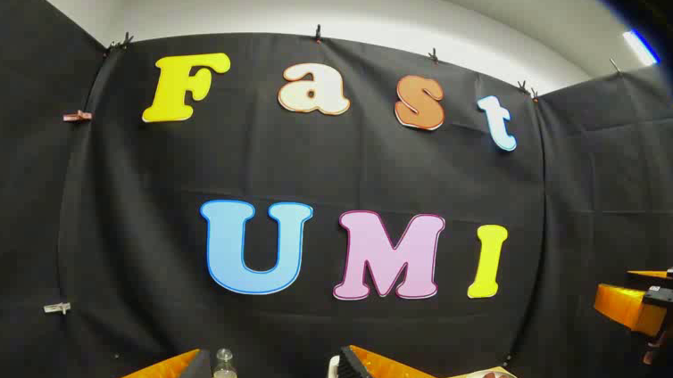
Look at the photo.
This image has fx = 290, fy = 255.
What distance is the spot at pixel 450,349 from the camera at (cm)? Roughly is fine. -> Approximately 77 cm
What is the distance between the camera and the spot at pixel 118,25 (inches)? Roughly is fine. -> Approximately 33 in
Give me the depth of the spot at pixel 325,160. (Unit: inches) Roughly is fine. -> Approximately 35 in
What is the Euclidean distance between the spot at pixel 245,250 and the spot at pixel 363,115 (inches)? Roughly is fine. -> Approximately 25 in
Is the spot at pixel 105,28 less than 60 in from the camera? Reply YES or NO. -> YES
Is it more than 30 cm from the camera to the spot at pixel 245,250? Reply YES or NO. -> YES
